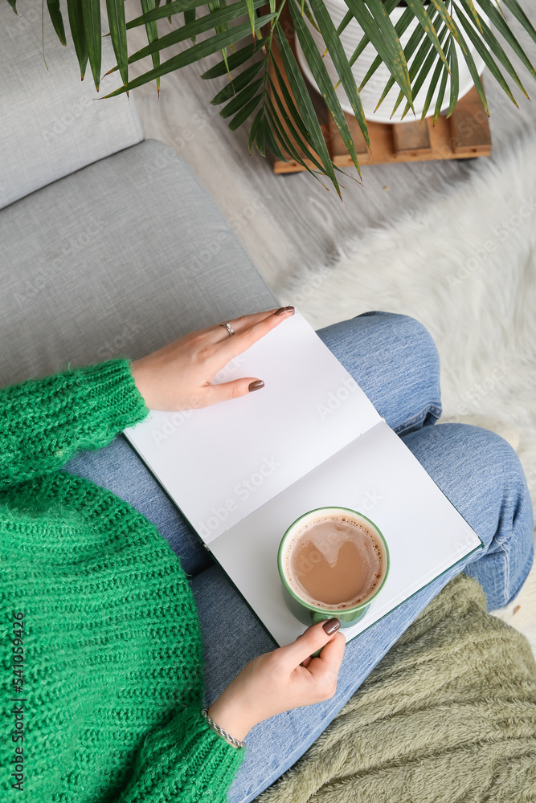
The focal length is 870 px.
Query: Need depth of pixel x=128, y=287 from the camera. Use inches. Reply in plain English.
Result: It's 37.4 in away.
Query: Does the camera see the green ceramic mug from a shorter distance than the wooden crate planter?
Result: yes
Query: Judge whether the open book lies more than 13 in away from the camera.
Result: yes
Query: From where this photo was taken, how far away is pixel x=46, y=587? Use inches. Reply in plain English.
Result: Pixel x=46, y=587 sits about 28.4 in away.
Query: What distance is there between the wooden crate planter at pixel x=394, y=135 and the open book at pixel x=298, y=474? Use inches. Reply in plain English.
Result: Around 27.0 in.
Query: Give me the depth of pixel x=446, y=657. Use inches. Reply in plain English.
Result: It's roughly 33.1 in from the lens.
